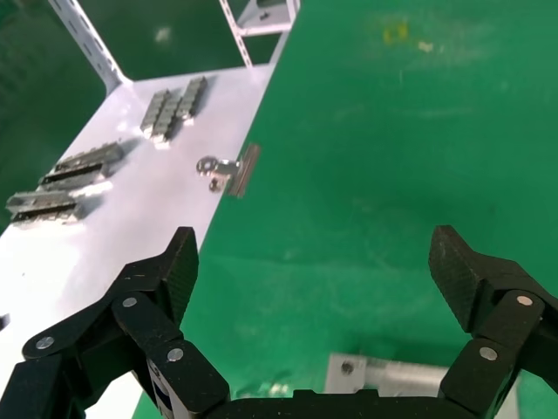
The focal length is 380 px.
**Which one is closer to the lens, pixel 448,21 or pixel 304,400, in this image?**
pixel 304,400

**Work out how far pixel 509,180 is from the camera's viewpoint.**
32.6 cm

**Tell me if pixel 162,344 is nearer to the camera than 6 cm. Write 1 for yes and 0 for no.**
0

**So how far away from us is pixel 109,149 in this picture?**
69.7 cm

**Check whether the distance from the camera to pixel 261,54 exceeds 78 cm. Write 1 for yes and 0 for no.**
1

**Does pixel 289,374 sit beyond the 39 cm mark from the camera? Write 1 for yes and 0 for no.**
0

